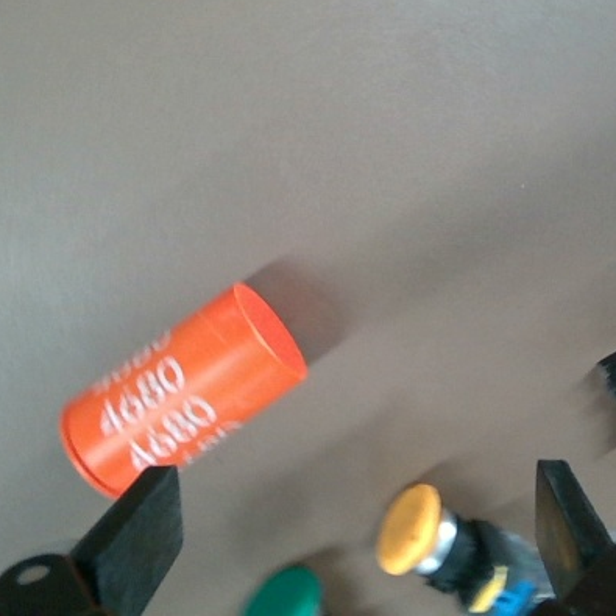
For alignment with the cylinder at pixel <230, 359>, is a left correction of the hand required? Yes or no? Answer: yes
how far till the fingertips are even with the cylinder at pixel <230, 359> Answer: 2 in
